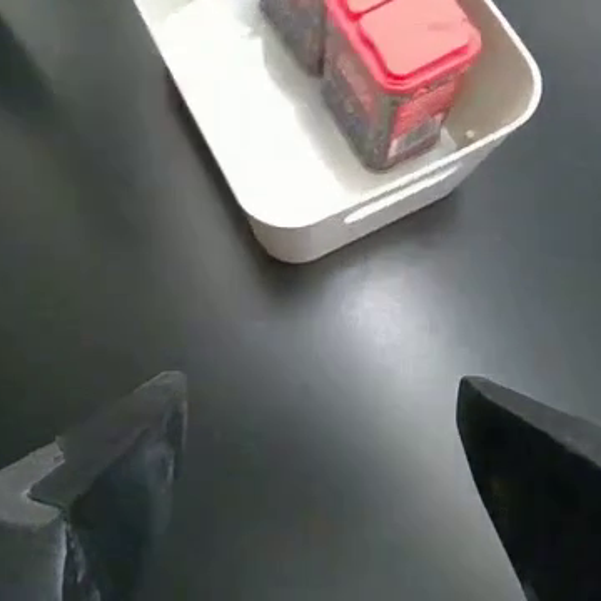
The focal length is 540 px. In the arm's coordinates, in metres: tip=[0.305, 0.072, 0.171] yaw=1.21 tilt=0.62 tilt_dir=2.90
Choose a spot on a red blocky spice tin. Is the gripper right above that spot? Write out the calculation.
Red blocky spice tin: pixel (403, 42)
Where the gripper would land: (323, 424)
Error right in the picture ≈ 0.036 m
Error up in the picture ≈ 0.153 m
Picture right, in the arm's axes = (cos(yaw), sin(yaw)) = (cos(1.21), sin(1.21)) = (0.353, 0.936)
Picture up, in the arm's axes = (-sin(yaw), cos(yaw)) = (-0.936, 0.353)
Move = error right * picture right + error up * picture up = 0.036 * (0.353, 0.936) + 0.153 * (-0.936, 0.353) = (-0.131, 0.088) m
Goal = tip + move = (0.305, 0.072) + (-0.131, 0.088) = (0.174, 0.160) m
Distance to move = sqrt((-0.131)^2 + 0.088^2) = 0.158 m
Lined up (within 0.02 m)? 0.158 >= 0.02, so no
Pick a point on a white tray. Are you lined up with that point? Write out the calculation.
White tray: pixel (217, 64)
Where the gripper would land: (323, 424)
Error right in the picture ≈ -0.058 m
Error up in the picture ≈ 0.208 m
Picture right, in the arm's axes = (cos(yaw), sin(yaw)) = (cos(1.21), sin(1.21)) = (0.353, 0.936)
Picture up, in the arm's axes = (-sin(yaw), cos(yaw)) = (-0.936, 0.353)
Move = error right * picture right + error up * picture up = -0.058 * (0.353, 0.936) + 0.208 * (-0.936, 0.353) = (-0.215, 0.019) m
Goal = tip + move = (0.305, 0.072) + (-0.215, 0.019) = (0.090, 0.091) m
Distance to move = sqrt((-0.215)^2 + 0.019^2) = 0.216 m
Lined up (within 0.02 m)? 0.216 >= 0.02, so no
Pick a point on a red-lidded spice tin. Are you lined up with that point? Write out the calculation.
Red-lidded spice tin: pixel (297, 39)
Where the gripper would land: (323, 424)
Error right in the picture ≈ -0.010 m
Error up in the picture ≈ 0.209 m
Picture right, in the arm's axes = (cos(yaw), sin(yaw)) = (cos(1.21), sin(1.21)) = (0.353, 0.936)
Picture up, in the arm's axes = (-sin(yaw), cos(yaw)) = (-0.936, 0.353)
Move = error right * picture right + error up * picture up = -0.010 * (0.353, 0.936) + 0.209 * (-0.936, 0.353) = (-0.199, 0.064) m
Goal = tip + move = (0.305, 0.072) + (-0.199, 0.064) = (0.106, 0.136) m
Distance to move = sqrt((-0.199)^2 + 0.064^2) = 0.209 m
Lined up (within 0.02 m)? 0.209 >= 0.02, so no
